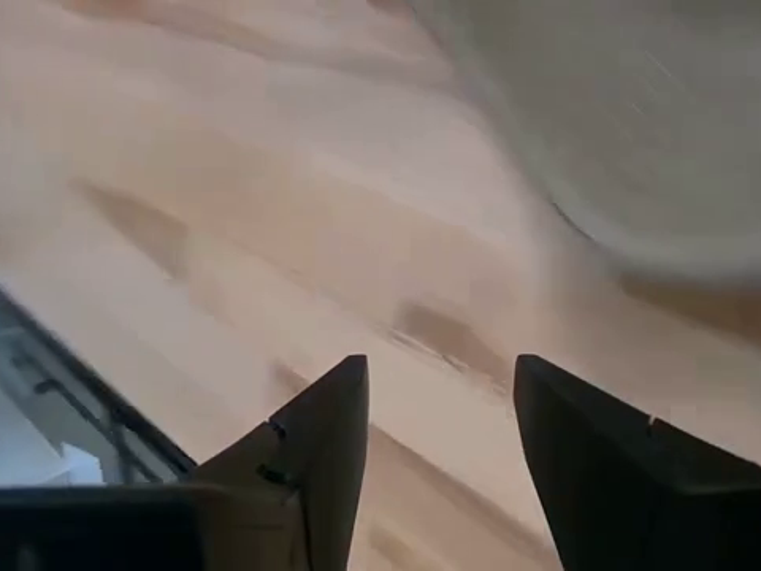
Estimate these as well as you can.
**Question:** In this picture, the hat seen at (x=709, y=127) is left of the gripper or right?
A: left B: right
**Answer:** B

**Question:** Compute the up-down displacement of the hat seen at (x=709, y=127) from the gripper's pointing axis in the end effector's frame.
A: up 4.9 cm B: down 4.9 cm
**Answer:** A

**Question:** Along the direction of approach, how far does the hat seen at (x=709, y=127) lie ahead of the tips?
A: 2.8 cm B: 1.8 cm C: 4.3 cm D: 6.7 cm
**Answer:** A

